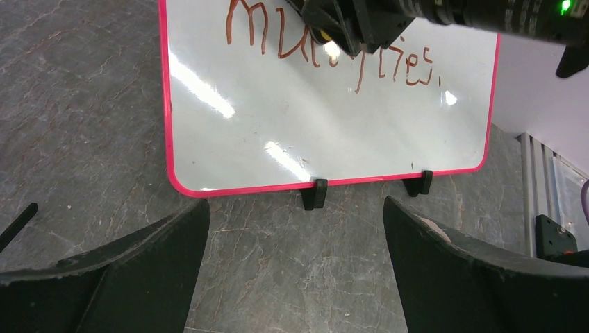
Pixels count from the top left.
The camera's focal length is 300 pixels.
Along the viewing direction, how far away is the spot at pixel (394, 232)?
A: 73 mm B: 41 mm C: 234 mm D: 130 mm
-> D
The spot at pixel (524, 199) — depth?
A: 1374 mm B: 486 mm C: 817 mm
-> B
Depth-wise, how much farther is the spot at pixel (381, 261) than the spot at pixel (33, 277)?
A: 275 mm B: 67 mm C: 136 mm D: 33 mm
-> A
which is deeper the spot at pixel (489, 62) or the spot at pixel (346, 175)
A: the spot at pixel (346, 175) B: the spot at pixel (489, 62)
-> B
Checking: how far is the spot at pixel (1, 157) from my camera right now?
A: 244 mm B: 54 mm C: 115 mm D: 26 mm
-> A
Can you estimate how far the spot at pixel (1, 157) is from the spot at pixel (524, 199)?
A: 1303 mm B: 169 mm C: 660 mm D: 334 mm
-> C
